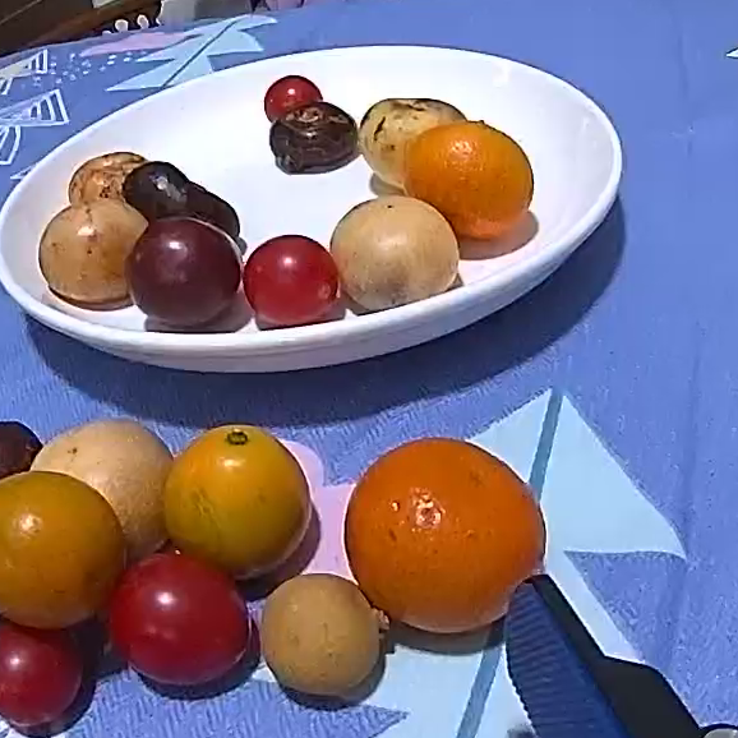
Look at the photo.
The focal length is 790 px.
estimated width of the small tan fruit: 27 mm
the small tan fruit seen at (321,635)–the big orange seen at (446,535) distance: 34 mm
